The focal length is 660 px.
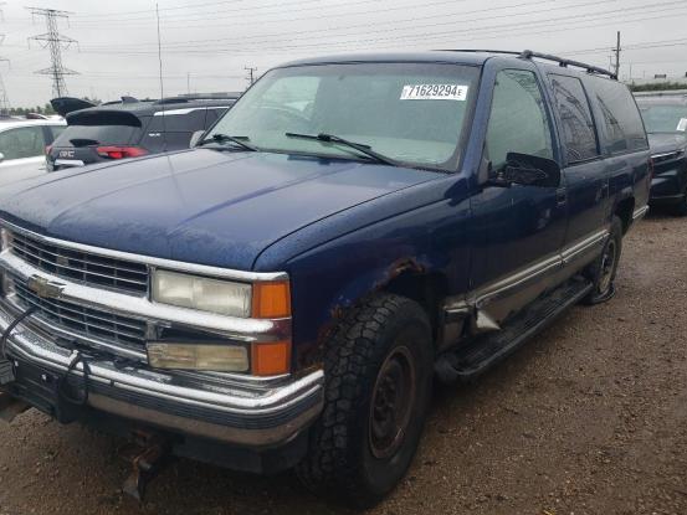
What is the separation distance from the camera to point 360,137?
3.42 m

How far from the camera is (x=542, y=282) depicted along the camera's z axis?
13.4 feet

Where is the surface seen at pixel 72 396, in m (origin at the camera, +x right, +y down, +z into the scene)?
(-0.99, 0.51, 2.42)

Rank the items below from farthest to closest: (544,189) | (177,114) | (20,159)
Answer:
(20,159) → (177,114) → (544,189)

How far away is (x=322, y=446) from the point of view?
8.17ft

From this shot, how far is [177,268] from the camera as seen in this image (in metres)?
2.21

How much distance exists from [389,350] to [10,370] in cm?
152

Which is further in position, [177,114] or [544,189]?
[177,114]

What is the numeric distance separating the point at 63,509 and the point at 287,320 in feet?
4.68

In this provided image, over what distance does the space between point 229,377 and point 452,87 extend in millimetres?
2033

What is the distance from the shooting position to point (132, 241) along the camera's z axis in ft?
7.63

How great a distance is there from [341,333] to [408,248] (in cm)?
46

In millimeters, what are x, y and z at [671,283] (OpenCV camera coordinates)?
(3145, 250, 6400)

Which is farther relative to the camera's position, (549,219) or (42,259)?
(549,219)

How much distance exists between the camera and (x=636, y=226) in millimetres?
9552

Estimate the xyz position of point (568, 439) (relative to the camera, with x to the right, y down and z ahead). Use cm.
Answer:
(115, 93, 340)

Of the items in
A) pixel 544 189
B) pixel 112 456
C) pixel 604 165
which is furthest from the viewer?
pixel 604 165

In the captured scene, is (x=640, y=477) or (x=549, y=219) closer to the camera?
(x=640, y=477)

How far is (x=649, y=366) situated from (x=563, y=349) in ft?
1.87

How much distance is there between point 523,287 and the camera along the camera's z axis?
3.83m

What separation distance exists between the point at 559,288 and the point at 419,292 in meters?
2.24

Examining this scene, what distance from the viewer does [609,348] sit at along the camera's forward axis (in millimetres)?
4734

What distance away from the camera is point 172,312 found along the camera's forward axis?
2232 mm
